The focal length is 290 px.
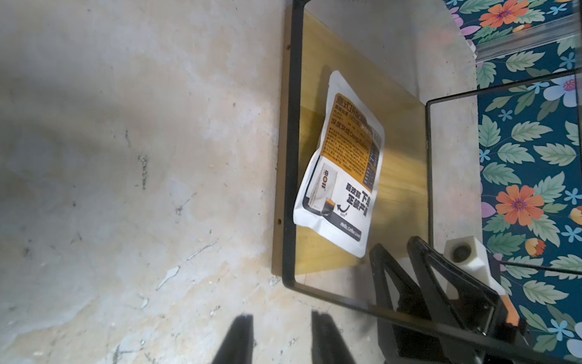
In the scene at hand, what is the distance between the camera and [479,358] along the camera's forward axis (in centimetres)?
18.3

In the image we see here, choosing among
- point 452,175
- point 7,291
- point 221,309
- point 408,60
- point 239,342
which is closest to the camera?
point 239,342

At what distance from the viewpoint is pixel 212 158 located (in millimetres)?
181

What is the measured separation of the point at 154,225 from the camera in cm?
15.4

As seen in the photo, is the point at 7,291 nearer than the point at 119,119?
Yes

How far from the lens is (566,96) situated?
25.20 inches

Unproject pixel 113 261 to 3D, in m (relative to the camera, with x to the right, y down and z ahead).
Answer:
(-0.087, 0.036, 0.141)

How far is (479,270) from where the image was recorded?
26.2cm

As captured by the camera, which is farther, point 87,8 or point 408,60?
point 408,60

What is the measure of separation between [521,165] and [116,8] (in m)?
0.845

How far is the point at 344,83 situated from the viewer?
0.265m

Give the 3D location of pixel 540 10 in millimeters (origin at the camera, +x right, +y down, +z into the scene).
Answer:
(537, -346, 606)

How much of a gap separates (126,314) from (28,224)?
0.059 metres

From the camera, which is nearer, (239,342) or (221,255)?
(239,342)

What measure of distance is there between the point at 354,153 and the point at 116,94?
0.599ft

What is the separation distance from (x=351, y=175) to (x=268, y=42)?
4.83 inches

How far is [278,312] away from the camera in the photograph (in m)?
0.216

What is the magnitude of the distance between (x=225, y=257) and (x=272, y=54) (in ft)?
0.480

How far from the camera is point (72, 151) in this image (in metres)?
0.130

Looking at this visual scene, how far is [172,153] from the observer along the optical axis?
0.162m

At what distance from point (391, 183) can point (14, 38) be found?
1.065ft

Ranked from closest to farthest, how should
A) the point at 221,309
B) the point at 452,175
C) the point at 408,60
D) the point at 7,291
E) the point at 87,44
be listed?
the point at 7,291 < the point at 87,44 < the point at 221,309 < the point at 408,60 < the point at 452,175

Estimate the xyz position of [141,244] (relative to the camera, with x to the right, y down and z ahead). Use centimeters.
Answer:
(-7.8, 3.0, 15.0)
